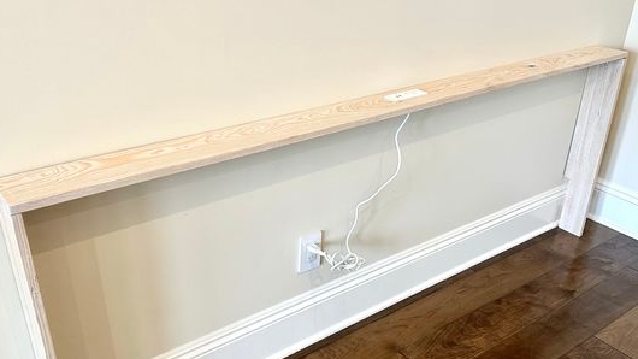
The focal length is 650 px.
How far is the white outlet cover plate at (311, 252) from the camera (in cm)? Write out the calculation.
Edges: (310, 232), (308, 271)
Real span: about 10.4 cm
Span in pixels = sqrt((310 - 308)^2 + (271 - 232)^2) = 39 px
Distance from the camera = focal length * real span / span in pixels = 650 * 10.4 / 39 = 173.3 cm
